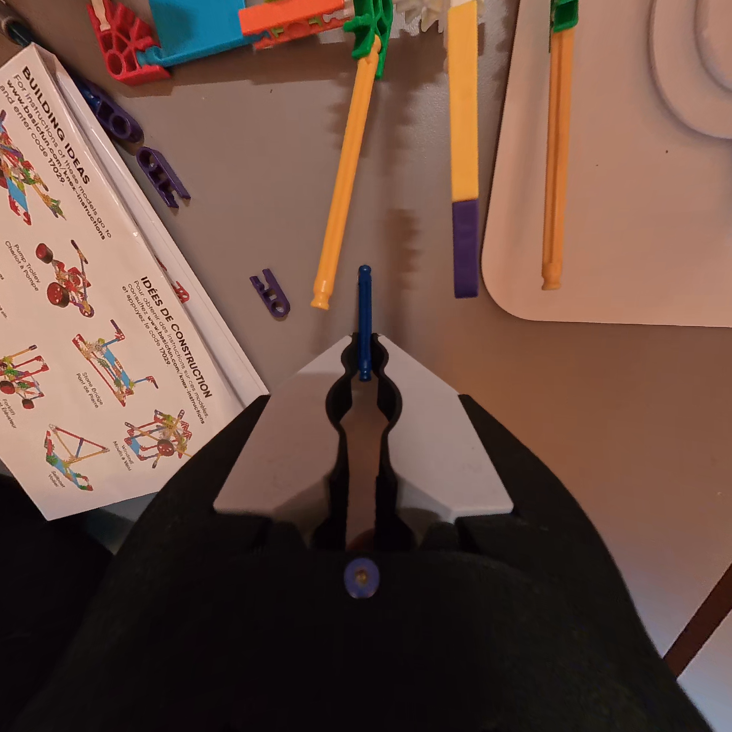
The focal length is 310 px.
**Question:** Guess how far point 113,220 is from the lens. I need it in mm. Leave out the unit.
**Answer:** 131

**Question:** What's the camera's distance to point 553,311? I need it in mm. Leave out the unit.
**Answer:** 146

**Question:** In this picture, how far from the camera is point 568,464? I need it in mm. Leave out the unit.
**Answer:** 181

